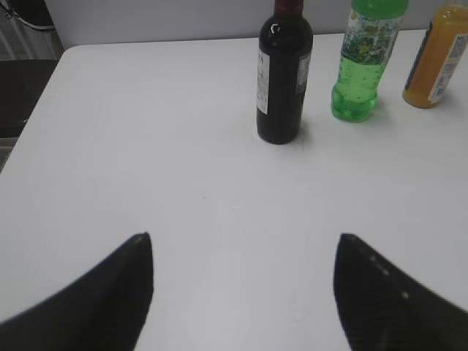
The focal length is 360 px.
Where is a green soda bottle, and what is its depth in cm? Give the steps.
Location: (362, 62)
Edge pixels: (341, 52), (387, 63)
Apparent size = sqrt((387 - 341)**2 + (63 - 52)**2) = 47 px
Physical size ~ 5.7 cm
Depth = focal length * physical size / apparent size = 360 * 5.7 / 47 = 43.7 cm
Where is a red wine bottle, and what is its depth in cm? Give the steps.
Location: (284, 73)
Edge pixels: (257, 70), (308, 73)
Apparent size = sqrt((308 - 257)**2 + (73 - 70)**2) = 51 px
Physical size ~ 5.6 cm
Depth = focal length * physical size / apparent size = 360 * 5.6 / 51 = 39.5 cm
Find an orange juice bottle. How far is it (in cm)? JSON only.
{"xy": [433, 62], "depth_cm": 46.3}
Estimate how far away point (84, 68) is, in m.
0.588
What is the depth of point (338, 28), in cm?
67.2
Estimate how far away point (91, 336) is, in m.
0.076
